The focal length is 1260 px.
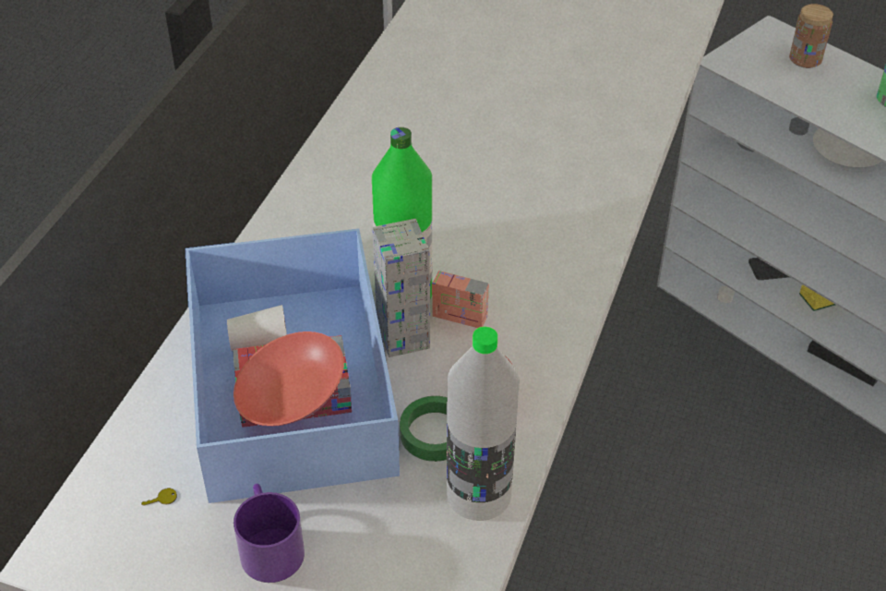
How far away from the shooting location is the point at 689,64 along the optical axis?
2.425 meters

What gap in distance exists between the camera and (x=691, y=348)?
3100 mm

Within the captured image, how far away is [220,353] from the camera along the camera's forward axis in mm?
1879

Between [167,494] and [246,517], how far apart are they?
5.75 inches

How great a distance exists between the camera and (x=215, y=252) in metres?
1.880

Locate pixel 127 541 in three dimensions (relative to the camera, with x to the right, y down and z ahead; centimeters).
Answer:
(-41.2, 32.2, 164.5)

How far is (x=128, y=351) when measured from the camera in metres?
2.194

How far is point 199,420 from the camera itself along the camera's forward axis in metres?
1.659

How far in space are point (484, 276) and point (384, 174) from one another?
0.986ft

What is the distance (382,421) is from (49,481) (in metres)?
0.705

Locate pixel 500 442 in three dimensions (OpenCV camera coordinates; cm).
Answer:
(7.2, 18.3, 156.5)

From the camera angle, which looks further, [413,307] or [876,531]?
[876,531]

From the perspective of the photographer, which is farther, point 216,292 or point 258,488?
point 216,292

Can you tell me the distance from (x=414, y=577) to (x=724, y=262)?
173.0cm

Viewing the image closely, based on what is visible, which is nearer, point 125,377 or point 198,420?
point 198,420

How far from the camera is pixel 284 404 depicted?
5.627 ft

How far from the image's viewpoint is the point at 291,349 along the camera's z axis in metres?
1.763

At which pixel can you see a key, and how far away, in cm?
[163,497], 169.2 cm
